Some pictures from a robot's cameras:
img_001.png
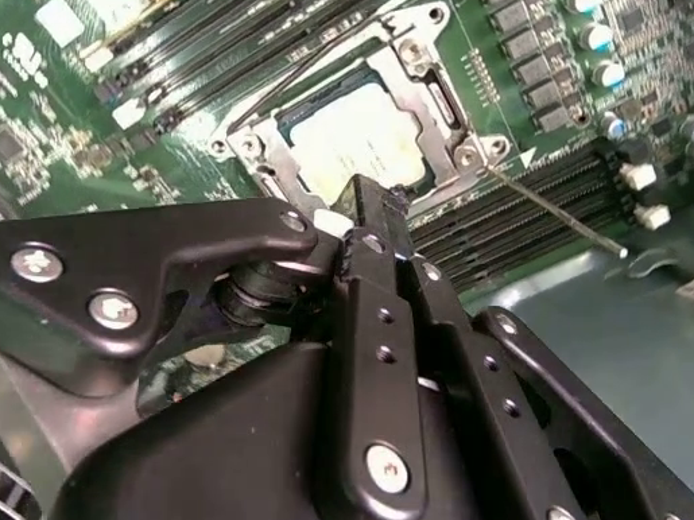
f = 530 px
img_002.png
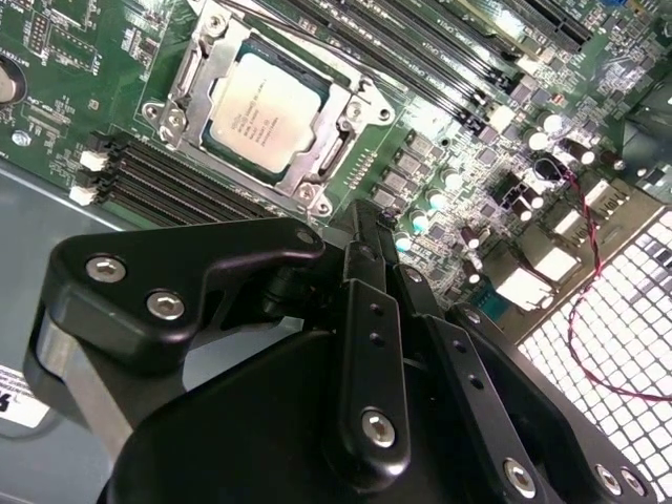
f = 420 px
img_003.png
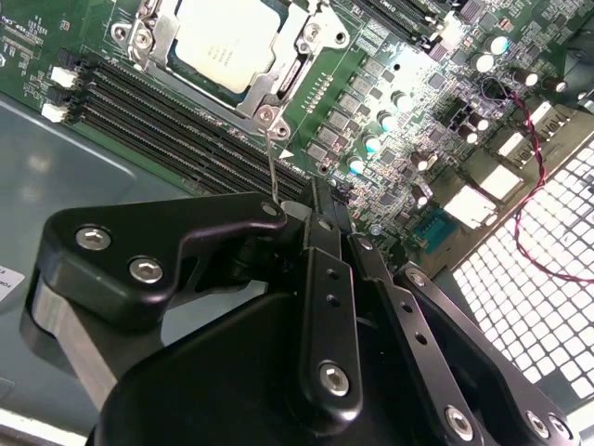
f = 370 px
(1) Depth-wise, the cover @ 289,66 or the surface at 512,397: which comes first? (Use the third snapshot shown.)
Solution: the surface at 512,397
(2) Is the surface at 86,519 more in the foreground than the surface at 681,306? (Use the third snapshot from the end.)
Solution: yes
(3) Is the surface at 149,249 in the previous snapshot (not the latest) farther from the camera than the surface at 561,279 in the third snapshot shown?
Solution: no
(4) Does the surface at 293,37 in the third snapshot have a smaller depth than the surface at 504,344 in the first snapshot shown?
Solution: no
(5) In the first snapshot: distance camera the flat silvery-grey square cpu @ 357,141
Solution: approximately 0.198 m
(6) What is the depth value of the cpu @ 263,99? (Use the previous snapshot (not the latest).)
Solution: approximately 0.183 m
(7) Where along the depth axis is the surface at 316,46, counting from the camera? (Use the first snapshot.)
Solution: approximately 0.186 m
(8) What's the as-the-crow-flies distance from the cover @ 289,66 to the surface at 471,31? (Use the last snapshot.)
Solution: approximately 0.090 m
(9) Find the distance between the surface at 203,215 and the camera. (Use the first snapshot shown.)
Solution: approximately 0.098 m
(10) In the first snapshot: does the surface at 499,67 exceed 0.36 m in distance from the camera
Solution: no
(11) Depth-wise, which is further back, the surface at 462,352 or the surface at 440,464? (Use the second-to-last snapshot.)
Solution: the surface at 462,352
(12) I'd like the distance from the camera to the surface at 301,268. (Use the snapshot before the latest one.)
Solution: approximately 0.108 m
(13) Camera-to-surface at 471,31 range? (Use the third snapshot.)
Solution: approximately 0.176 m
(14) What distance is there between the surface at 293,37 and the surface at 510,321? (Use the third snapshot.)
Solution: approximately 0.161 m
